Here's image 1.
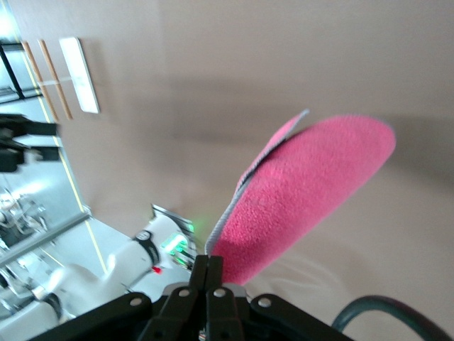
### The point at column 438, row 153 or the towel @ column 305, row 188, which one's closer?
Going with the towel @ column 305, row 188.

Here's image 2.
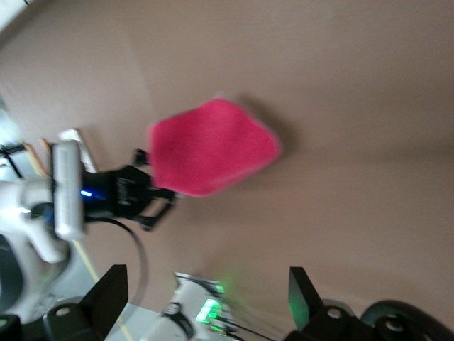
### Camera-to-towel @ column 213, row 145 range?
Approximately 0.502 metres.

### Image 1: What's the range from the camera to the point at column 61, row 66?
The camera is 1.015 metres from the point at column 61, row 66.

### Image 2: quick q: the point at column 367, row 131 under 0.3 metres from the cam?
no

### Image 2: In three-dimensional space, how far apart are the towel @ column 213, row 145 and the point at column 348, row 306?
Best guess: 0.512 metres.

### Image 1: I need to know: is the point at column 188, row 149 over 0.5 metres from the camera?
yes

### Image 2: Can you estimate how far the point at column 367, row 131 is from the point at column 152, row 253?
Around 0.854 metres.

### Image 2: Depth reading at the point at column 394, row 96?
Roughly 0.433 metres.

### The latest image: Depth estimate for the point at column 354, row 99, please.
I'd say 0.464 metres.

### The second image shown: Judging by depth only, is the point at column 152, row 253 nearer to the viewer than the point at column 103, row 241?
yes

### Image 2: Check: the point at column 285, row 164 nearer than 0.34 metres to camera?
no

